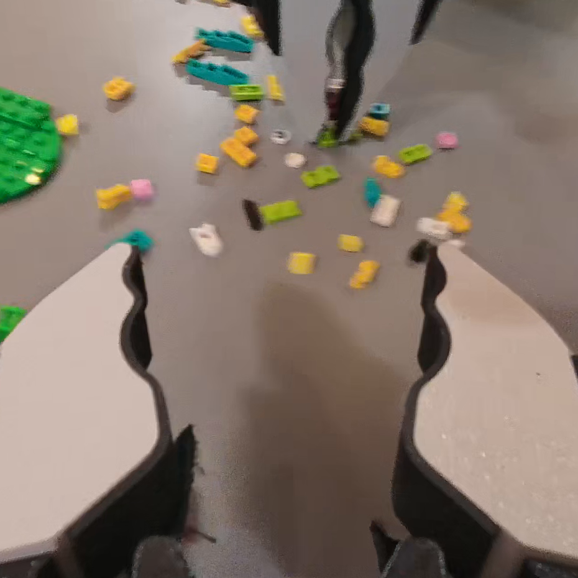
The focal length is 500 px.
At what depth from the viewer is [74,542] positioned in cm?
6.2

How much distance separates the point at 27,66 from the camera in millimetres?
252

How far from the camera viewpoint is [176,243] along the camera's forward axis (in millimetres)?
217

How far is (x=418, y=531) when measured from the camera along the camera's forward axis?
7.6 centimetres

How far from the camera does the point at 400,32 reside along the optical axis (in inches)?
8.69

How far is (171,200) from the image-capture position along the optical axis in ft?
0.75

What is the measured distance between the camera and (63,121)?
0.23 metres

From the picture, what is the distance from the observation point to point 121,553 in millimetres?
70
